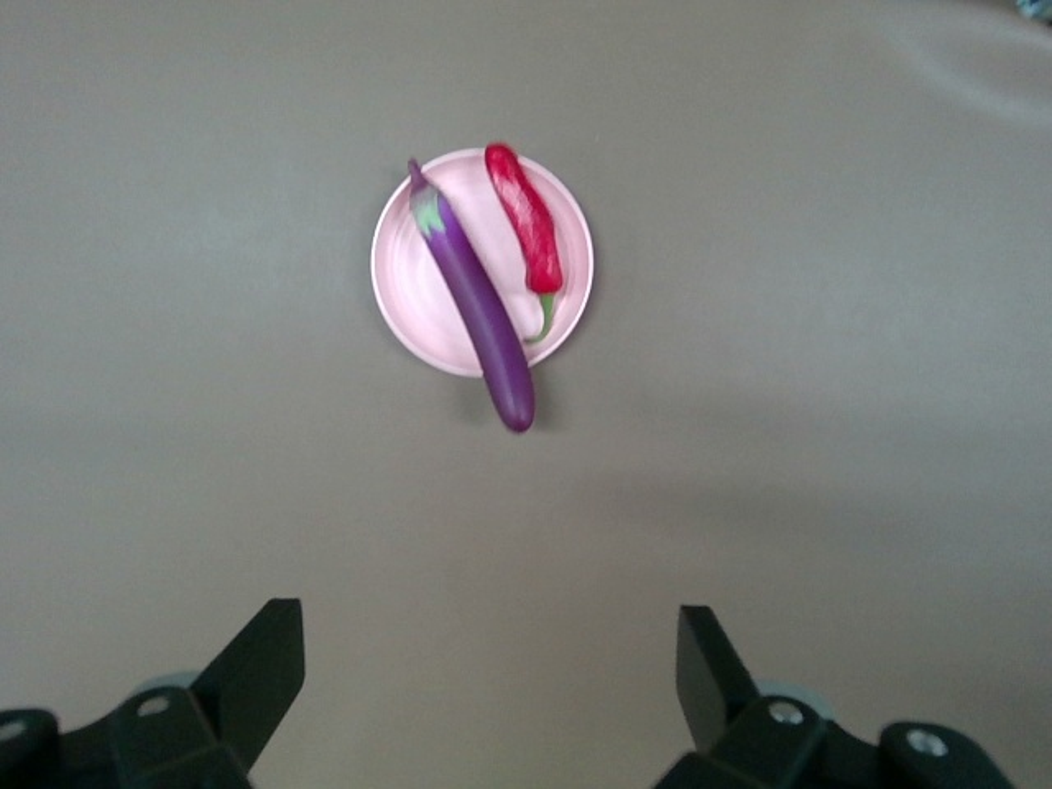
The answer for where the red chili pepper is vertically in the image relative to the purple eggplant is up.
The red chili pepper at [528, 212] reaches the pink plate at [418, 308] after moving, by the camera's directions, 4 inches left, 3 inches down and 2 inches forward.
